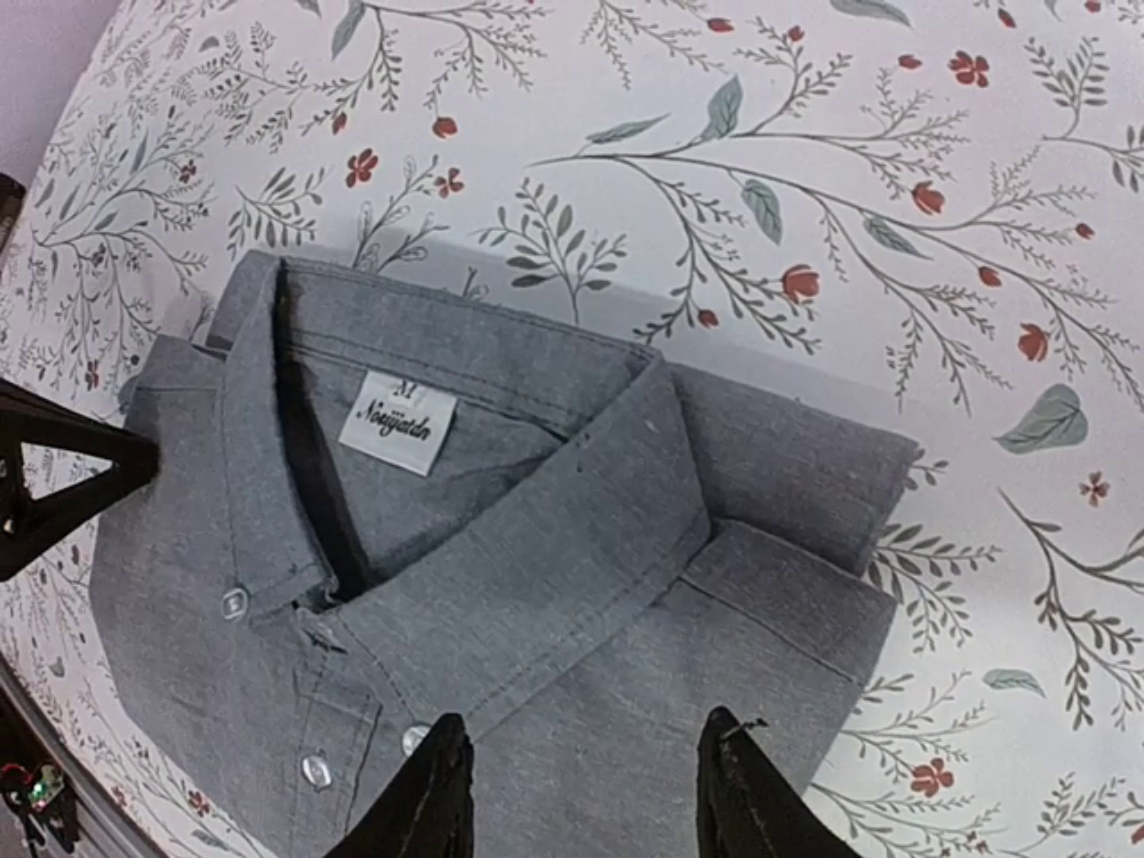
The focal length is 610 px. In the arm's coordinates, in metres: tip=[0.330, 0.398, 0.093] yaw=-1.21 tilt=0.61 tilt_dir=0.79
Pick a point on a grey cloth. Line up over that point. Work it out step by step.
Grey cloth: at (630, 549)
Spot straight below the gripper: (644, 653)
Offset right in the image ≈ -0.002 m
Offset up in the image ≈ 0.028 m
Image right, in the arm's axes = (cos(yaw), sin(yaw)) = (cos(-1.21), sin(-1.21)) = (0.353, -0.936)
Image up, in the arm's axes = (-sin(yaw), cos(yaw)) = (0.936, 0.353)
Move = offset right · image right + offset up · image up = -0.002 · (0.353, -0.936) + 0.028 · (0.936, 0.353) = (0.026, 0.012) m
Goal = tip + move = (0.330, 0.398) + (0.026, 0.012) = (0.356, 0.410) m
Length of the move = √(0.026² + 0.012²) = 0.029 m
Lined up already (within 0.02 m)? 0.029 ≥ 0.02, so no
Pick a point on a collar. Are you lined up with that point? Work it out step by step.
Collar: at (574, 553)
Spot straight below the gripper: (644, 653)
Offset right in the image ≈ -0.015 m
Offset up in the image ≈ 0.027 m
Image right, in the arm's axes = (cos(yaw), sin(yaw)) = (cos(-1.21), sin(-1.21)) = (0.353, -0.936)
Image up, in the arm's axes = (-sin(yaw), cos(yaw)) = (0.936, 0.353)
Move = offset right · image right + offset up · image up = -0.015 · (0.353, -0.936) + 0.027 · (0.936, 0.353) = (0.020, 0.024) m
Goal = tip + move = (0.330, 0.398) + (0.020, 0.024) = (0.350, 0.422) m
Length of the move = √(0.020² + 0.024²) = 0.031 m
Lined up (within 0.02 m)? 0.031 ≥ 0.02, so no
